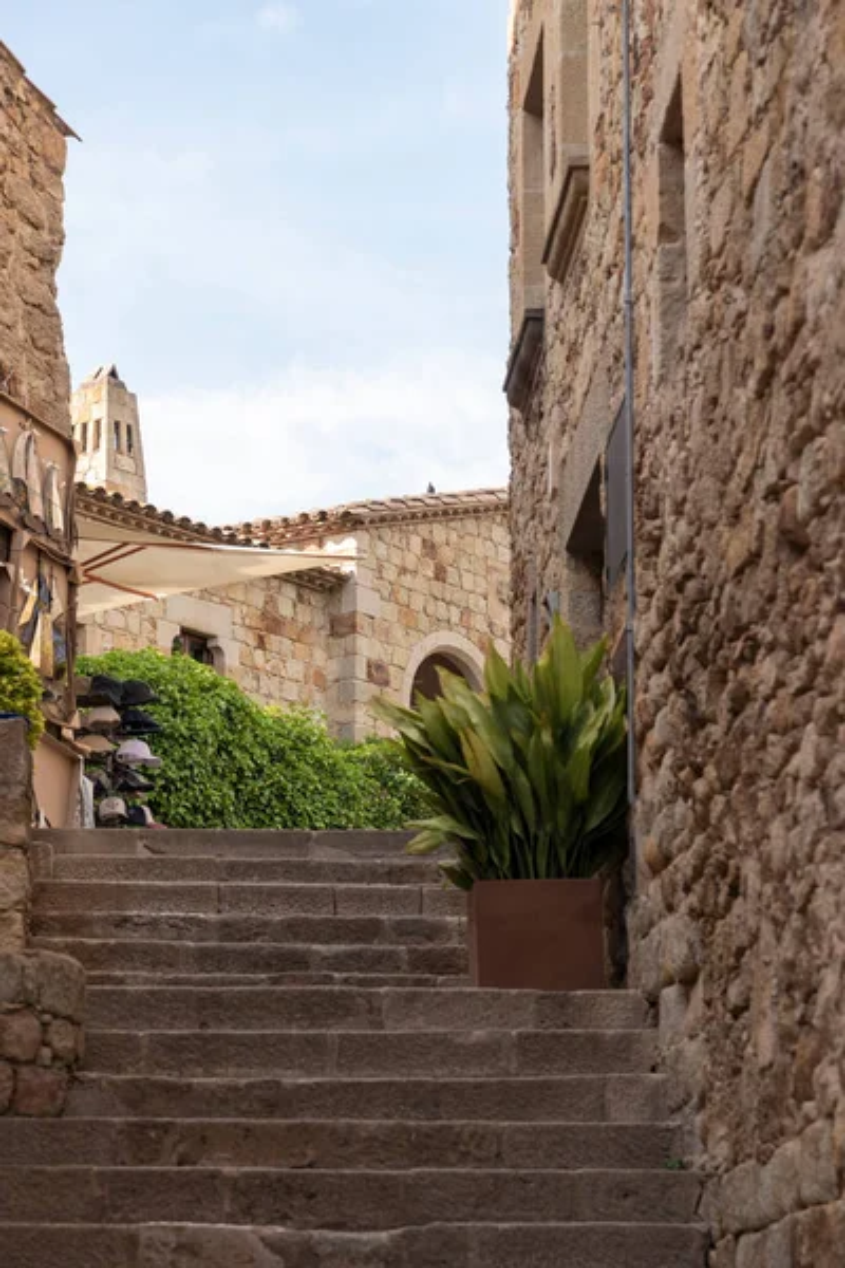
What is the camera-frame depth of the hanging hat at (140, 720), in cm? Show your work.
Edge pixels: (120, 725), (159, 725)
True size across the line of sight ≈ 23.3 cm
Size in pixels = 159 - 120 = 39 px
Focal length ≈ 2550 px
Depth = focal length · true size / size in pixels = 2550 · 23.3 / 39 = 1523.5 cm
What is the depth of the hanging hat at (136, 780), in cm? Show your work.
Edge pixels: (113, 778), (154, 785)
True size across the line of sight ≈ 24.1 cm
Size in pixels = √((154 - 113)² + (785 - 778)²) = 42 px
Depth = focal length · true size / size in pixels = 2550 · 24.1 / 42 = 1463.2 cm
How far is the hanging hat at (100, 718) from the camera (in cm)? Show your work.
Edge pixels: (80, 720), (120, 720)
True size across the line of sight ≈ 23.2 cm
Size in pixels = 120 - 80 = 40 px
Depth = focal length · true size / size in pixels = 2550 · 23.2 / 40 = 1479.0 cm
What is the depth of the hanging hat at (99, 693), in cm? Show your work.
Edge pixels: (77, 694), (121, 694)
True size across the line of sight ≈ 25.3 cm
Size in pixels = 121 - 77 = 44 px
Depth = focal length · true size / size in pixels = 2550 · 25.3 / 44 = 1466.2 cm
